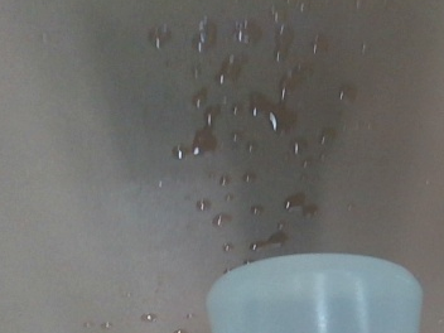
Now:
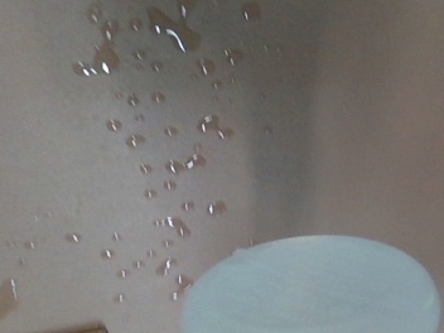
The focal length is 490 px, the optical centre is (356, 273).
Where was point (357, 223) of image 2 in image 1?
[428, 298]
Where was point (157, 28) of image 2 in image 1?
[254, 111]
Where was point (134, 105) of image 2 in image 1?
[225, 185]
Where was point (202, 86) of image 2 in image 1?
[292, 165]
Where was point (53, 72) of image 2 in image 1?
[153, 155]
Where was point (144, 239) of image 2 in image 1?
hidden
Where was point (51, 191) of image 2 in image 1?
[134, 271]
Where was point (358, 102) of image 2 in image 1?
[441, 177]
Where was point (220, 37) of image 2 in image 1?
[314, 117]
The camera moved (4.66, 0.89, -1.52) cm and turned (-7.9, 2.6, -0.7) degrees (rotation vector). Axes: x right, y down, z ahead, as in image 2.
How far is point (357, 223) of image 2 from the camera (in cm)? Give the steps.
In image 1: (428, 298)
Lens distortion: small
Corrected for the turn = (428, 298) rotated by (7.9, -2.6, 0.7) degrees = (406, 231)
Disparity in x = 406 − 357 = 49 px
Pixels from centre = 406 − 356 = 50 px
Depth = (focal length × move right − pixels from centre × move ahead) / disparity = (490 × 4.66 − 50 × (-1.52)) / 49 = (2283.4 − (-76)) / 49 = 2359.4 / 49 = 48.2 cm
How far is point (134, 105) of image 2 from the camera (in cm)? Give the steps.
In image 1: (225, 185)
Lens distortion: small
Corrected for the turn = (225, 185) rotated by (7.9, -2.6, 0.7) degrees = (197, 109)
Disparity in x = 197 − 134 = 63 px
Pixels from centre = 197 − 356 = -159 px
Depth = (focal length × move right − pixels from centre × move ahead) / disparity = (490 × 4.66 − (-159) × (-1.52)) / 63 = (2283.4 − 241.68) / 63 = 2041.72 / 63 = 32.4 cm
